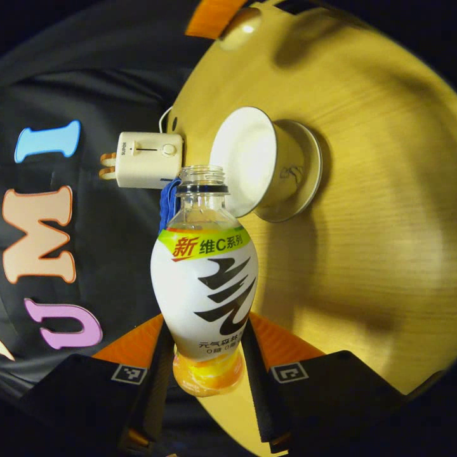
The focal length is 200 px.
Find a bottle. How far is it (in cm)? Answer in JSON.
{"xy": [203, 254], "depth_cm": 8.3}
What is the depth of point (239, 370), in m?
0.111
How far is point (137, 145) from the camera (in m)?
0.398
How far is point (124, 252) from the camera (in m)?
0.659
